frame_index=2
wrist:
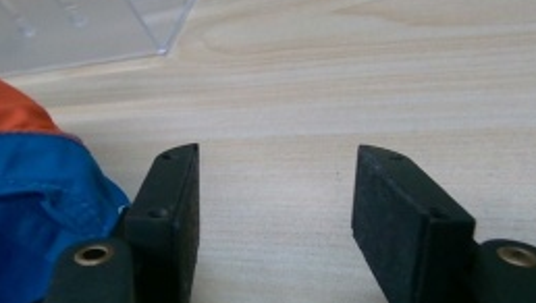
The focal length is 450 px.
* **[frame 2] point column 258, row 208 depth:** 15 cm
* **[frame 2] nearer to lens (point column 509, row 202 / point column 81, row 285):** point column 81, row 285
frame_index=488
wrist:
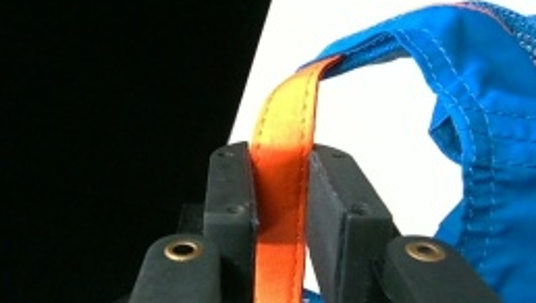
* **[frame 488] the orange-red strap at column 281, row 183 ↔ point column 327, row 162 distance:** 2 cm
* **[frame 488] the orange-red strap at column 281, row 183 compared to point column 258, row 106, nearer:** the orange-red strap at column 281, row 183
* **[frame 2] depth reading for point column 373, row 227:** 9 cm
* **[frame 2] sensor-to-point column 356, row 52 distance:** 18 cm
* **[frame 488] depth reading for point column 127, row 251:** 129 cm
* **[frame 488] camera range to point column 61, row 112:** 112 cm
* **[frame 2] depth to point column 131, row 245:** 7 cm
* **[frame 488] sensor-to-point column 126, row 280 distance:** 130 cm
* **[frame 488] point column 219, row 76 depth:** 142 cm
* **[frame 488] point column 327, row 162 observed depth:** 10 cm
